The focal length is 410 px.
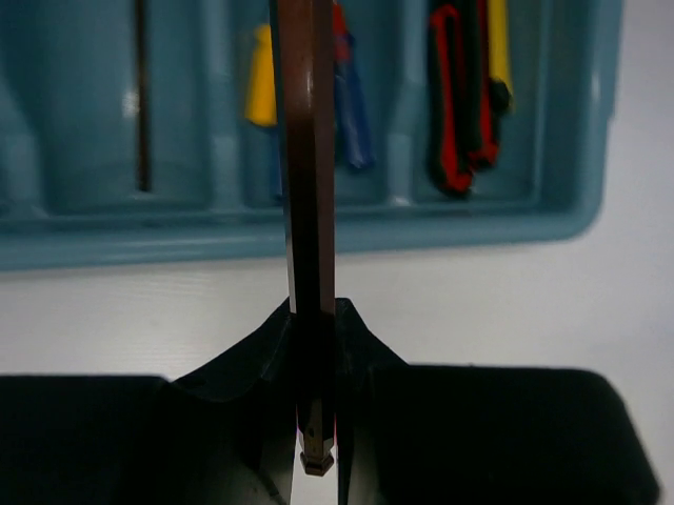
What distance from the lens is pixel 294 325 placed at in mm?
110

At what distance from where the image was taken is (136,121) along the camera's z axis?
28.3 centimetres

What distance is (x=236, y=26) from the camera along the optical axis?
0.270 metres

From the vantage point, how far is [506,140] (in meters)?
0.339

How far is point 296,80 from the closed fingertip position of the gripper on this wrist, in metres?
0.089

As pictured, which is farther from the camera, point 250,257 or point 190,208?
point 190,208

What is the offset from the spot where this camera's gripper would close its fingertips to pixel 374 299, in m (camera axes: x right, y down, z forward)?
(0.042, 0.018, 0.212)

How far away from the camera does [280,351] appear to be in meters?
0.094

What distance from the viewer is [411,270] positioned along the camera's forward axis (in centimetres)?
36.5

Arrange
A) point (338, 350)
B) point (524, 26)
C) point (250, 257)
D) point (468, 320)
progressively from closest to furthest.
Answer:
1. point (338, 350)
2. point (250, 257)
3. point (524, 26)
4. point (468, 320)

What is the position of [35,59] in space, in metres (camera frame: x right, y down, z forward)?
(-0.177, -0.119, 0.242)

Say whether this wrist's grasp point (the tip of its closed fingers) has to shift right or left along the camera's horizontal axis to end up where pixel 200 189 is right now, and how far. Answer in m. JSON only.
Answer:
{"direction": "left", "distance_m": 0.092}

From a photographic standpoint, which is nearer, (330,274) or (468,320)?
(330,274)

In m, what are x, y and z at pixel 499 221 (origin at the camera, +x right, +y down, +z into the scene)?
(0.114, -0.026, 0.280)

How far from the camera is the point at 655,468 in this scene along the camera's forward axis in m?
0.453

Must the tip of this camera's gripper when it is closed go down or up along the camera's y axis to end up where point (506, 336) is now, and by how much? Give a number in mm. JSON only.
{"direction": "down", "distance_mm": 57}

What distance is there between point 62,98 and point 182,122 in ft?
0.239

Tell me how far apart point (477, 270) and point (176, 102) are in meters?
0.286

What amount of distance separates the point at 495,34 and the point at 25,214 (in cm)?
34.8

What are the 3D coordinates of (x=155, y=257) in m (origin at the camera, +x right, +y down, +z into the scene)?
(-0.102, -0.001, 0.236)

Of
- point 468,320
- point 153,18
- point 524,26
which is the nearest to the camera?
point 153,18

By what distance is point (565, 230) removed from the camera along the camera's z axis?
11.21 inches

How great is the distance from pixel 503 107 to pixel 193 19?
23.8 cm

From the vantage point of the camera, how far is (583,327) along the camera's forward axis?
1.341 ft

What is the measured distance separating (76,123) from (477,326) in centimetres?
35.9

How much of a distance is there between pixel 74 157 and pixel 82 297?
0.365 ft

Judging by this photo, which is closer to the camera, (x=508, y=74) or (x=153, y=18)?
(x=153, y=18)
